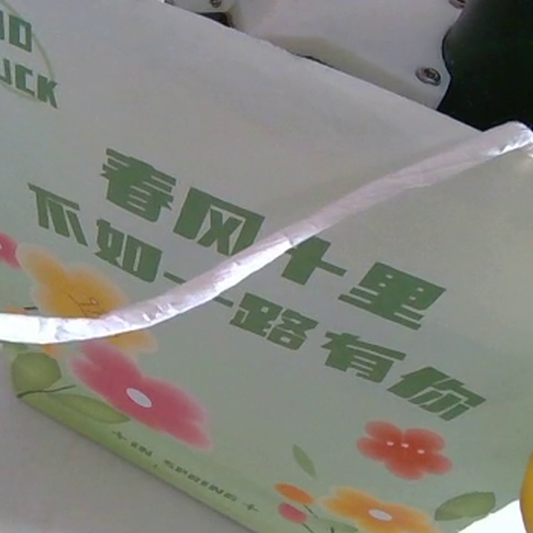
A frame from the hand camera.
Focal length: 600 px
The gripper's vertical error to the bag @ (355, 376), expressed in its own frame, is 2.5 cm down.
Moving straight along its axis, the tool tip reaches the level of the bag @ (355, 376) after 6.0 cm.
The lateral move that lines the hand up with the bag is 2.9 cm right.
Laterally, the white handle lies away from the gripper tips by 3.3 cm right.
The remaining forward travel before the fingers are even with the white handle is 3.2 cm.
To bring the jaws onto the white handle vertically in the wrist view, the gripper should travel 4.1 cm up.
